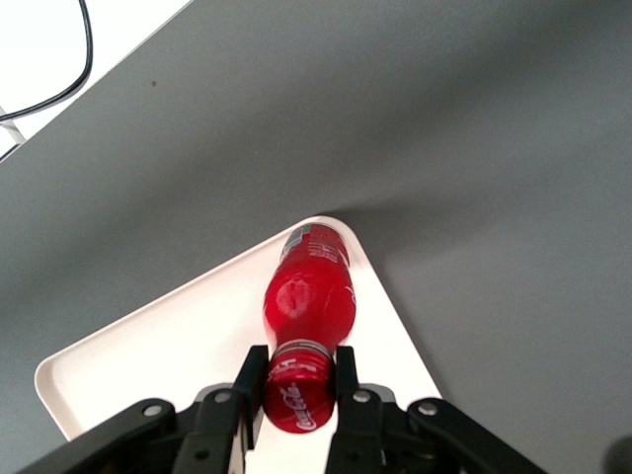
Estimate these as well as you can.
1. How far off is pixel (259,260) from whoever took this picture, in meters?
About 0.350 m from the camera.
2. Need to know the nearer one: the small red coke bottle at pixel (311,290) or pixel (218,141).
The small red coke bottle at pixel (311,290) is closer to the camera.
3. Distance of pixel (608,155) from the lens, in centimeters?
It's 30.2 cm away.
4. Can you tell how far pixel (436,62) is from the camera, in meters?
Roughly 0.304 m.
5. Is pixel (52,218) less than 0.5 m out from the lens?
Yes
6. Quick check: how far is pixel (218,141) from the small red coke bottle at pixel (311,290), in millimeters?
roughly 209 mm
